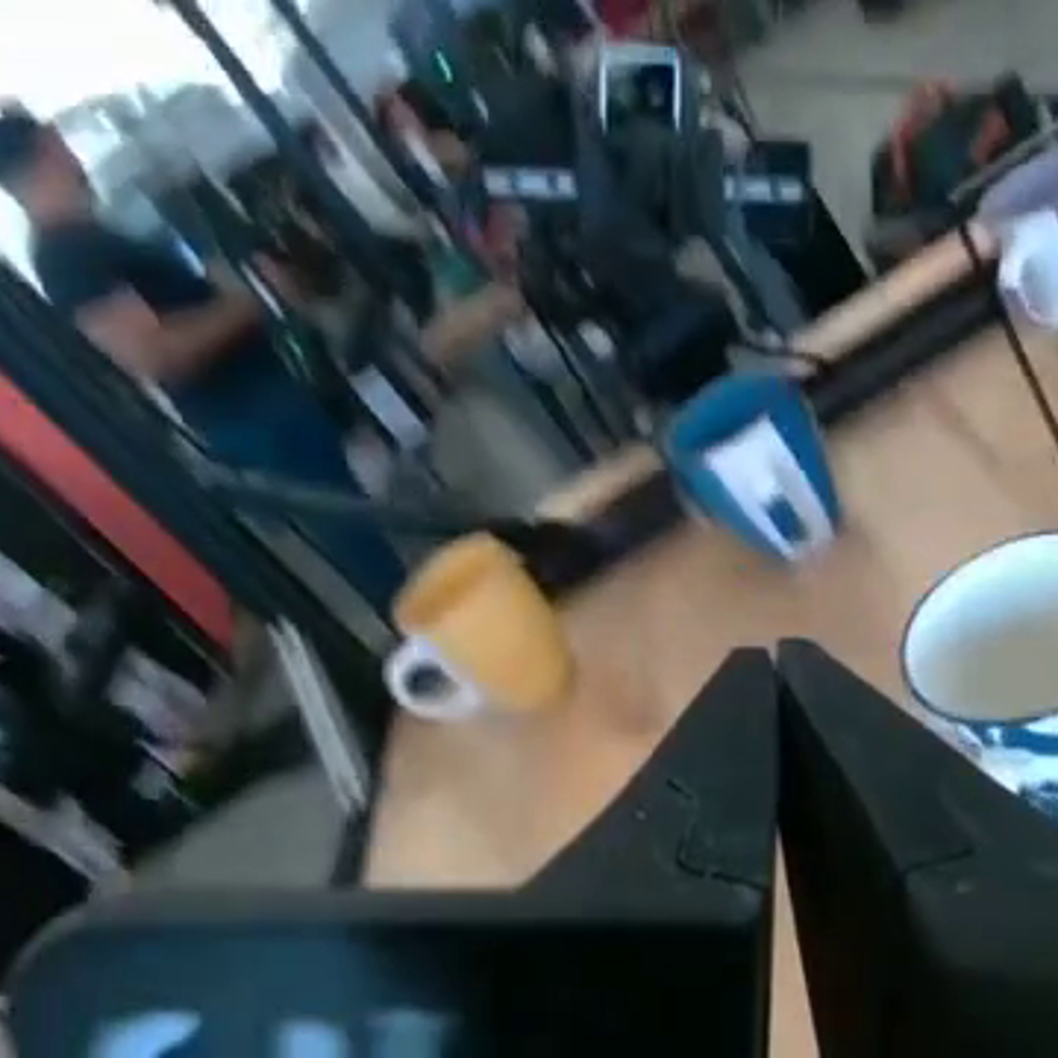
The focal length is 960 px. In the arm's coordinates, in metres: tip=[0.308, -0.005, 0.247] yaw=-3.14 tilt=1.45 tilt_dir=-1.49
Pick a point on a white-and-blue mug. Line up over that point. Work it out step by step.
White-and-blue mug: pixel (1038, 656)
Spot straight below the gripper: below the image
Error right in the image: about 0.026 m
Error up in the image: about 0.175 m
Image right, in the arm's axes = (cos(yaw), sin(yaw)) = (cos(-3.14), sin(-3.14)) = (-1.000, -0.002)
Image up, in the arm's axes = (-sin(yaw), cos(yaw)) = (0.002, -1.000)
Move = error right * image right + error up * image up = 0.026 * (-1.000, -0.002) + 0.175 * (0.002, -1.000) = (-0.026, -0.175) m
New position = tip + move = (0.308, -0.005) + (-0.026, -0.175) = (0.282, -0.180) m
Distance to move = sqrt((-0.026)^2 + (-0.175)^2) = 0.177 m
Lined up already (within 0.02 m)? 0.177 >= 0.02, so no
